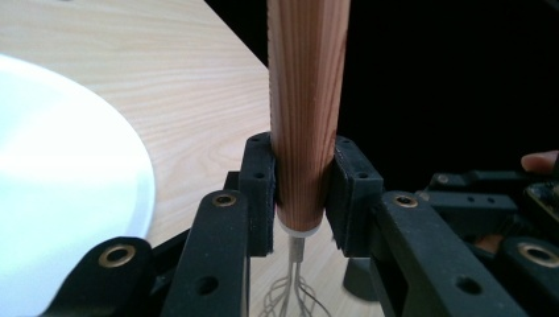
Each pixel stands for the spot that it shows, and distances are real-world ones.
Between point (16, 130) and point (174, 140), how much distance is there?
11.1cm

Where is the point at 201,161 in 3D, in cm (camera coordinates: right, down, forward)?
(-7.4, 0.3, 27.0)

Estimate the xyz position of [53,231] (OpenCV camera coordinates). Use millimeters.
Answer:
(-129, 42, 162)

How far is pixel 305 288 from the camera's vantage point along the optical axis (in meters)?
0.246

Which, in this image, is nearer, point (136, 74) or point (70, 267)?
point (70, 267)

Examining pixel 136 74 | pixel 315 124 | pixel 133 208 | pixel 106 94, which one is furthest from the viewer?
pixel 136 74

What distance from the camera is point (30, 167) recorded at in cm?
17.6

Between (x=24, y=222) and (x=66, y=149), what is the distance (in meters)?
0.056

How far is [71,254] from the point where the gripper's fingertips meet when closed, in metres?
0.146

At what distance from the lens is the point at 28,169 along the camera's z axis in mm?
174

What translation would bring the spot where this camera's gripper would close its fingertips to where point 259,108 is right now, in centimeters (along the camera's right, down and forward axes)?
(-3.7, -6.9, 27.4)

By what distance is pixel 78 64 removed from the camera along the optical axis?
0.856 feet

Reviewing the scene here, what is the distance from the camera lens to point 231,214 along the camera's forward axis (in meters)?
0.070

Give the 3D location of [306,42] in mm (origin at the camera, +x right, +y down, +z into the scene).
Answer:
(7, -28, 69)

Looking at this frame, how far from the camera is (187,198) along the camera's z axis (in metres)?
0.238

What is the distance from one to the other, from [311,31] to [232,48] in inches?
16.65

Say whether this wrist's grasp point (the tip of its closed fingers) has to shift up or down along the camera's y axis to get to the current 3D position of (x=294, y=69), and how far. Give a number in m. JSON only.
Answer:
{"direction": "up", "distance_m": 0.025}

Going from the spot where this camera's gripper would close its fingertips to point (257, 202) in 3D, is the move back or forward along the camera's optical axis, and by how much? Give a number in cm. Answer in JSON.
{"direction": "back", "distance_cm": 2.9}

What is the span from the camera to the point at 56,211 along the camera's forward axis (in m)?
0.169

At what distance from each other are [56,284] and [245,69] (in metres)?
0.357

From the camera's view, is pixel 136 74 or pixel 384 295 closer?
pixel 384 295

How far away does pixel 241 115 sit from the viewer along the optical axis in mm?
353

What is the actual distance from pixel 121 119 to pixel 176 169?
5.9 cm

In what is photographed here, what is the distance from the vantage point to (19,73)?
0.209m

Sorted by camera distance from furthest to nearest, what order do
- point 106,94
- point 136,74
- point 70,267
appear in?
point 136,74 > point 106,94 > point 70,267

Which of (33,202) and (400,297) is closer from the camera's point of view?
(400,297)
